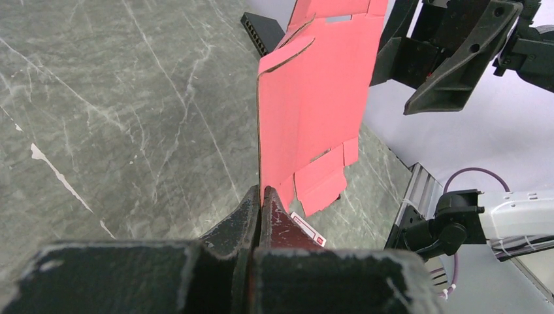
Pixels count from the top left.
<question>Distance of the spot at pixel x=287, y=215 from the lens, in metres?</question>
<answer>0.102</answer>
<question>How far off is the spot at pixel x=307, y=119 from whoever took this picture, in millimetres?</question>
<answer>234</answer>
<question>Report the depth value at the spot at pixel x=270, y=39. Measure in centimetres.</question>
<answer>65.8</answer>
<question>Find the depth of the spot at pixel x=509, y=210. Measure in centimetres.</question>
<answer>40.1</answer>
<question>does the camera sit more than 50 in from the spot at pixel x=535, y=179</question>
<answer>No</answer>
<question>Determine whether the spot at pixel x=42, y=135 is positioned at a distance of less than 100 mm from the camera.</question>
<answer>No</answer>
